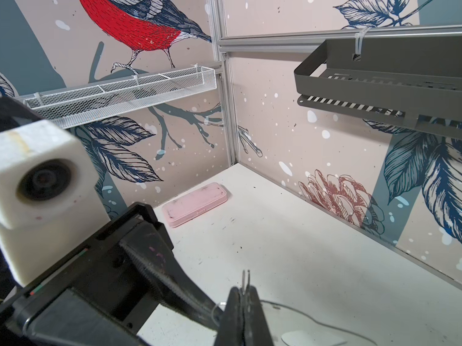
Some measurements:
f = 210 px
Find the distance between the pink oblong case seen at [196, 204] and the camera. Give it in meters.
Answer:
0.655 m
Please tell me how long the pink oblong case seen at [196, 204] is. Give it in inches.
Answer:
8.2 in
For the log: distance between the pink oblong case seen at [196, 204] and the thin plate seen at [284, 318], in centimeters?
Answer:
38.7 cm
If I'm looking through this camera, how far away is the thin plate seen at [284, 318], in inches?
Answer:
16.0 in
